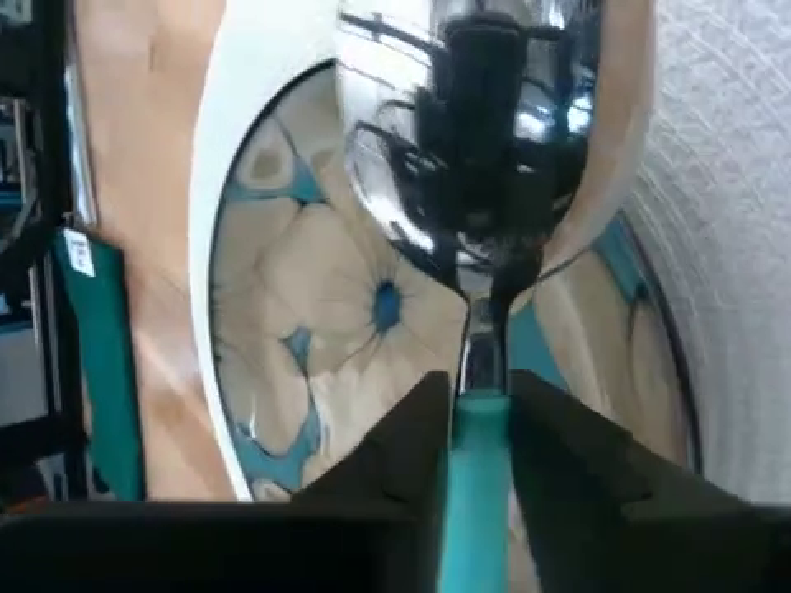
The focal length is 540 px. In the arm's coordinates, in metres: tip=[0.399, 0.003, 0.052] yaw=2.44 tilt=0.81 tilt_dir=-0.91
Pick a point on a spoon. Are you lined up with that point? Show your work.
Spoon: at (475, 432)
Where the gripper would land if lowered vertically: (572, 351)
Gap right in the picture ≈ 0.012 m (measured parallel to the ground, though from here the point appears left of the landing spot)
Gap up in the picture ≈ 0.000 m
Picture right, in the arm's axes = (cos(yaw), sin(yaw)) = (cos(2.44), sin(2.44)) = (-0.764, 0.645)
Picture up, in the arm's axes = (-sin(yaw), cos(yaw)) = (-0.645, -0.764)
Move = gap right * picture right + gap up * picture up = 0.012 * (-0.764, 0.645) + 0.000 * (-0.645, -0.764) = (-0.009, 0.008) m
Goal = tip + move = (0.399, 0.003) + (-0.009, 0.008) = (0.390, 0.011) m
Distance to move = sqrt((-0.009)^2 + 0.008^2) = 0.012 m
Lined up (within 0.02 m)? 0.012 < 0.02, so yes
